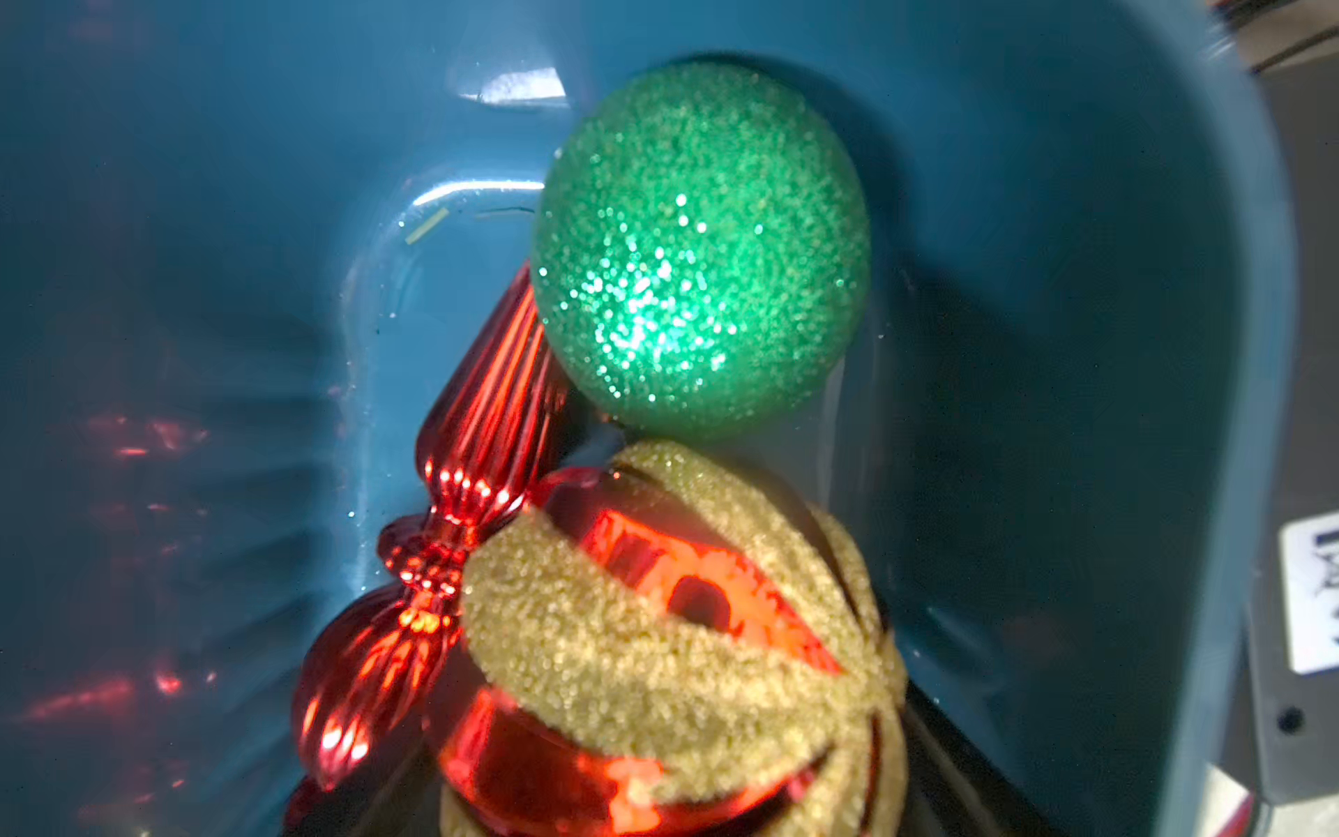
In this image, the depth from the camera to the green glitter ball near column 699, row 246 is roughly 2.8 inches.
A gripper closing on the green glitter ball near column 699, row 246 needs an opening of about 2.3 inches.
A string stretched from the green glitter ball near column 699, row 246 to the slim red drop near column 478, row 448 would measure 2.3 inches.
